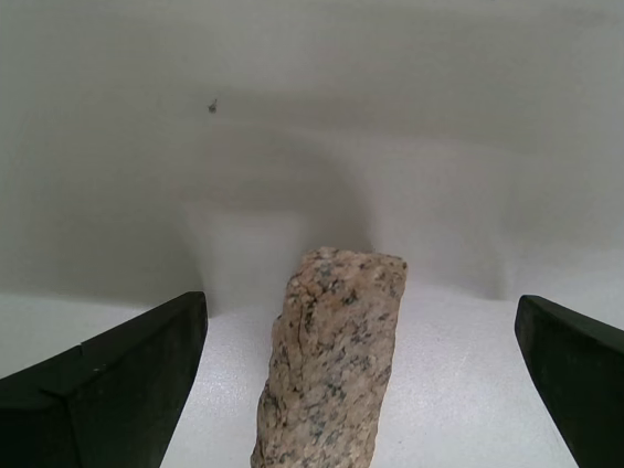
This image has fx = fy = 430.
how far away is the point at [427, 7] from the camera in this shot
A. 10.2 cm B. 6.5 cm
A.
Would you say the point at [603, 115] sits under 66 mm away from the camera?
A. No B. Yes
A.
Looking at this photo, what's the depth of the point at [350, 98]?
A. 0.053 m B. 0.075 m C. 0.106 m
C.
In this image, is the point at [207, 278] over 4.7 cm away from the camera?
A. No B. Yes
B.
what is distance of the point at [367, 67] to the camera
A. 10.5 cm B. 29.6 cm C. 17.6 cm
A.
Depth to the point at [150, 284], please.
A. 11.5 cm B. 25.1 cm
A.
